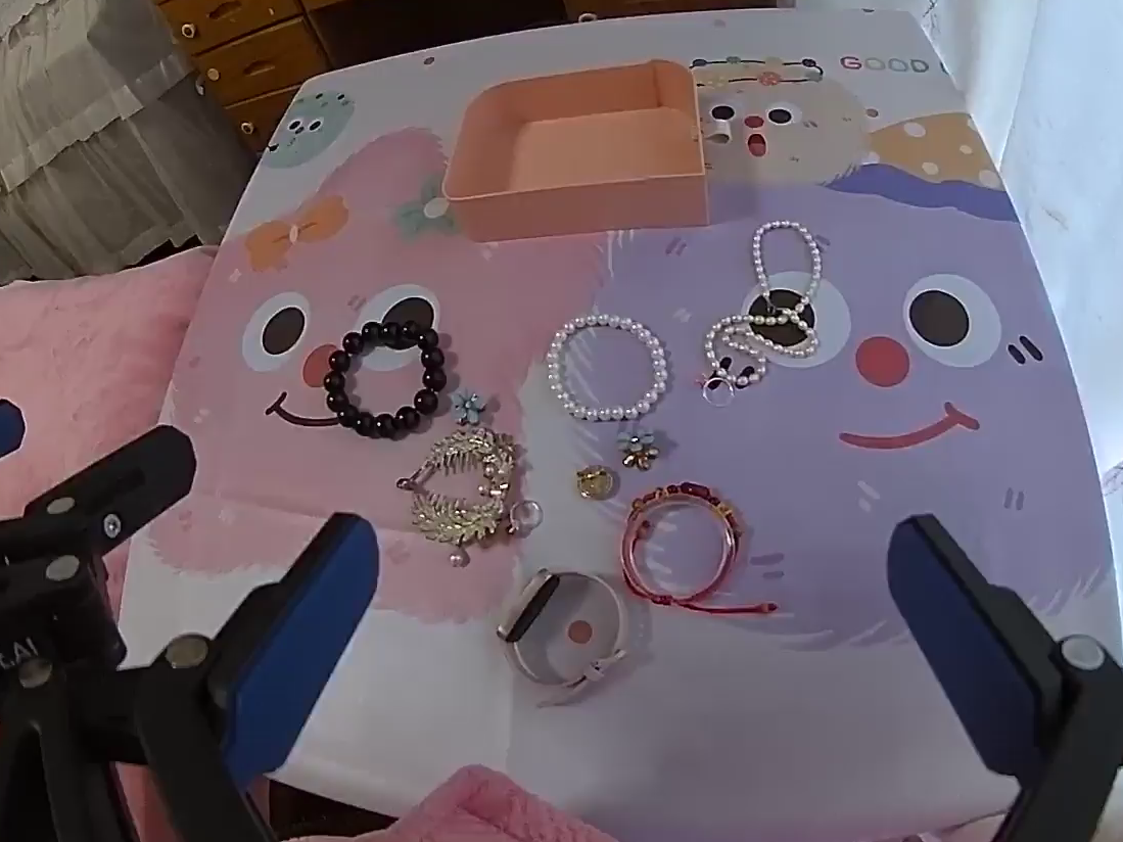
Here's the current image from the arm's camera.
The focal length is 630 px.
More than 40 cm wide: is that true of the shallow peach tray? (yes/no) Answer: No.
